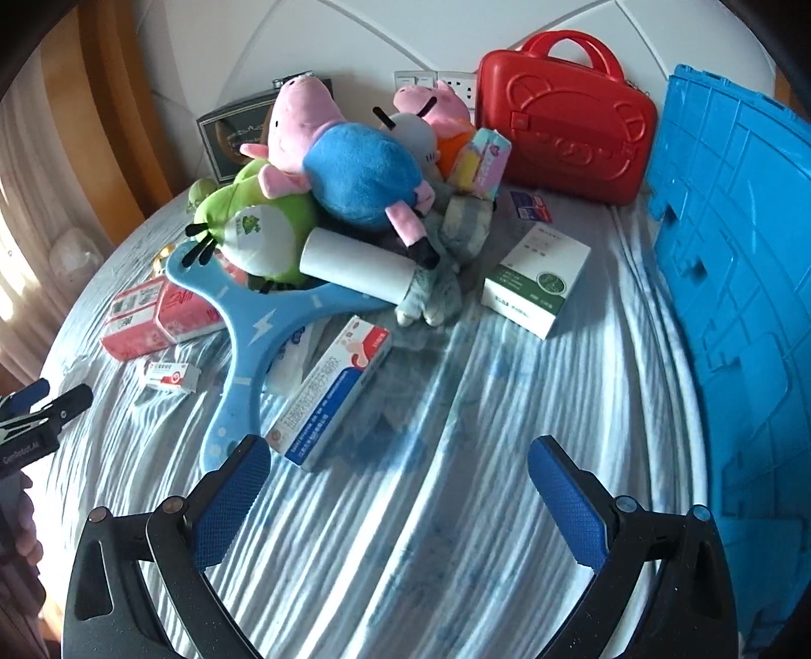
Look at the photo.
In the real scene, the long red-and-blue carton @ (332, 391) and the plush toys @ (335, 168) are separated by 185 millimeters, point to point.
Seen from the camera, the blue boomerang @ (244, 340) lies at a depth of 251 millimeters.
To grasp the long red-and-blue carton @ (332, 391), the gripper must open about 43 millimeters.
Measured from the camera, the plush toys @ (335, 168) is 230 millimeters away.
